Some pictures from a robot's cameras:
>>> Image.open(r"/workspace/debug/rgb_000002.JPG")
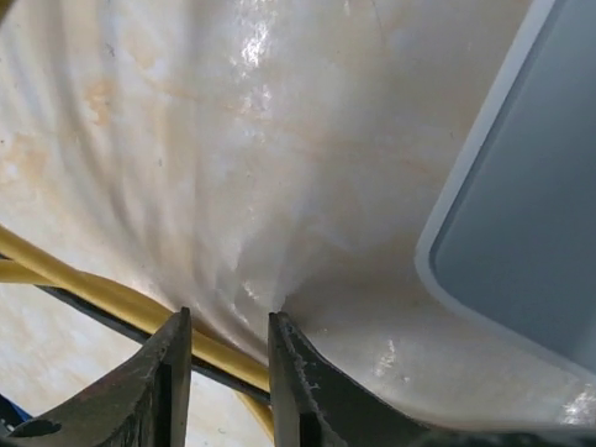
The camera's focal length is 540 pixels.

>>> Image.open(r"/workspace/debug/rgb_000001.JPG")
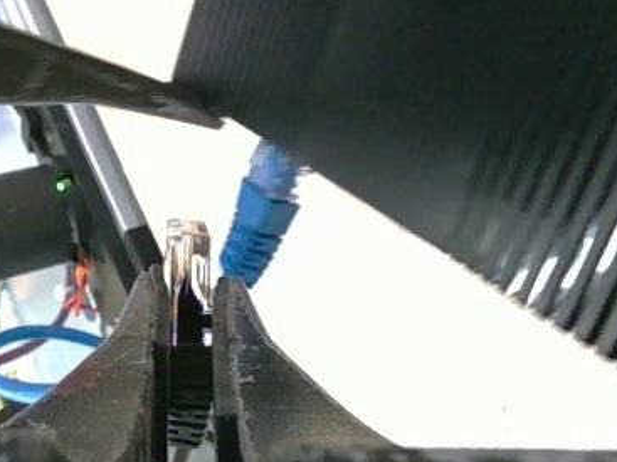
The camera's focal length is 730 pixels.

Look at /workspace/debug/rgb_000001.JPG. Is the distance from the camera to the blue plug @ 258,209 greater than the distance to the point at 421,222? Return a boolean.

true

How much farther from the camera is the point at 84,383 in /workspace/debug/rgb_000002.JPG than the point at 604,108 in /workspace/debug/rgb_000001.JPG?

13.6 cm

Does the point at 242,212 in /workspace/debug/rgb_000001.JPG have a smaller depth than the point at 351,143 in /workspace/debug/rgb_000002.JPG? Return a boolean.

false

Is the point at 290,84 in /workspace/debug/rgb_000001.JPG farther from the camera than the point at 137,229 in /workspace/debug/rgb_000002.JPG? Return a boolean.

false

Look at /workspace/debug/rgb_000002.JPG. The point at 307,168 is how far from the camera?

approximately 12.2 cm

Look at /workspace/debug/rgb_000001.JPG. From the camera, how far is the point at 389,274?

approximately 20.1 cm

